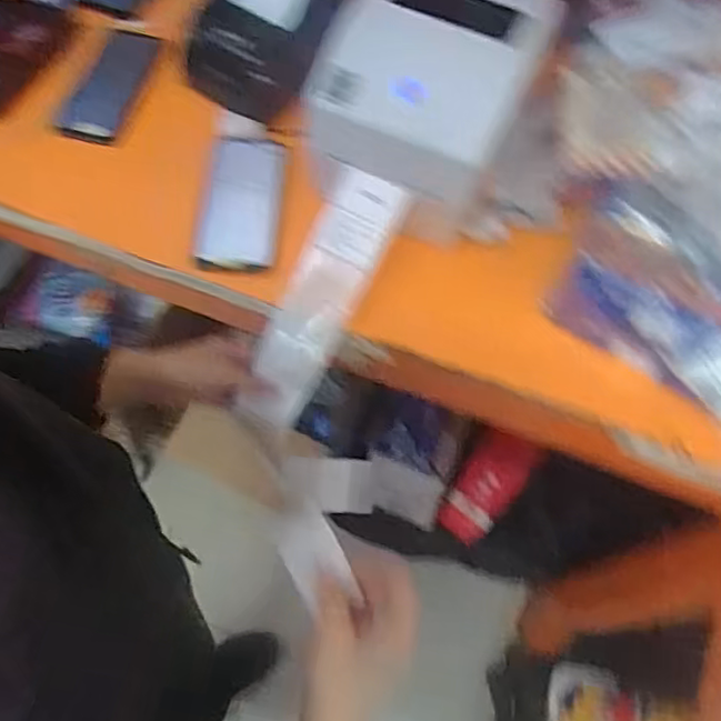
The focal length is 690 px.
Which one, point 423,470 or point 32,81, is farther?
point 423,470

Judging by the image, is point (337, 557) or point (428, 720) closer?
point (337, 557)

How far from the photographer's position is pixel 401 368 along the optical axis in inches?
26.60

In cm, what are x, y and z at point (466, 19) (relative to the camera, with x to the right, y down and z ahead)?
(9.7, -31.3, 64.0)

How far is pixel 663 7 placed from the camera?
82.6 cm

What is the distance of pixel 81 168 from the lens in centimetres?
73.4

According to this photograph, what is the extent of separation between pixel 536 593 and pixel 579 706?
18.9 centimetres

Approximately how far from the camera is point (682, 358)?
1.952ft

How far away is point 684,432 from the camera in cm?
68.9

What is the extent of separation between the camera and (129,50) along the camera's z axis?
805mm

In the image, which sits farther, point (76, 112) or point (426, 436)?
point (426, 436)

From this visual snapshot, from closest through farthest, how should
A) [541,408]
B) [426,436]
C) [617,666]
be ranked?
[541,408] < [426,436] < [617,666]

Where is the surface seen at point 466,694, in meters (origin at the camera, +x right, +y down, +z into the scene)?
(0.182, 0.576, 1.201)

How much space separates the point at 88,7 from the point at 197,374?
1.715ft

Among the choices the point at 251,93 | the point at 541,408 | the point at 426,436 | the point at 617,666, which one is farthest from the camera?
the point at 617,666

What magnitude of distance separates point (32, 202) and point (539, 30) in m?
0.518

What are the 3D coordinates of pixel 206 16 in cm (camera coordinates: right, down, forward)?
(-16.8, -37.5, 75.3)

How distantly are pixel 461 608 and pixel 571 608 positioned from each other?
200 millimetres

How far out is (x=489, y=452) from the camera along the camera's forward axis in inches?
44.80

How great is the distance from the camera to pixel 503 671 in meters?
1.187

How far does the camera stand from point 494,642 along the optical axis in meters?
1.224

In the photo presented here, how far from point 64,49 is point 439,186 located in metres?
0.483
